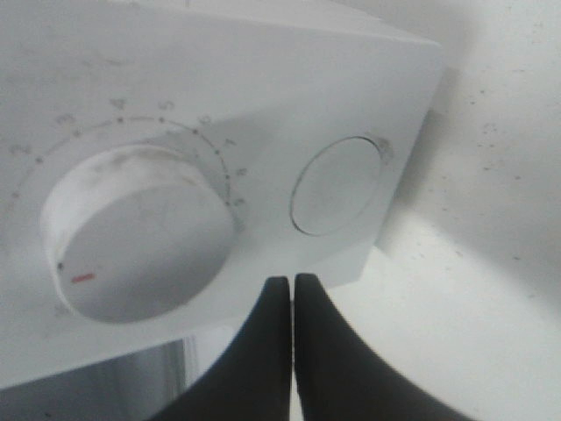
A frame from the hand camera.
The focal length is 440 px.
**Okay, how far behind the spot at x=44, y=79 does the spot at x=387, y=159 sit?**
6.0 centimetres.

**Okay, how far behind the spot at x=337, y=57 does the spot at x=458, y=277 sit?**
4.0 centimetres.

**Okay, how far behind the spot at x=22, y=117 does the spot at x=54, y=289 sit?**
2.3 centimetres.

**What's the distance to the spot at x=370, y=209 from the camera position?**
14.7 centimetres.

**Report the point-to-point distance between the spot at x=22, y=117 and the spot at x=458, y=277.**
13.3 centimetres.

